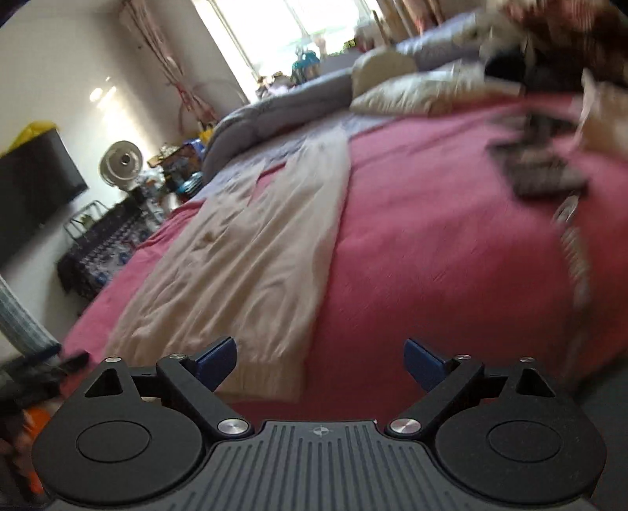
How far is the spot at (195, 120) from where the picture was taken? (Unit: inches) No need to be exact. Around 90 in.
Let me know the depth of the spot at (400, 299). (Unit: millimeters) Around 199 mm.
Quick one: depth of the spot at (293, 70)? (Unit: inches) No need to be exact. Around 100 in.
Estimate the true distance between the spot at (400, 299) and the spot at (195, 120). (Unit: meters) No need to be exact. Around 2.80 m.
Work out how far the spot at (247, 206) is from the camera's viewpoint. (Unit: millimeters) Around 509 mm.
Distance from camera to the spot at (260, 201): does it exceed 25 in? Nope.
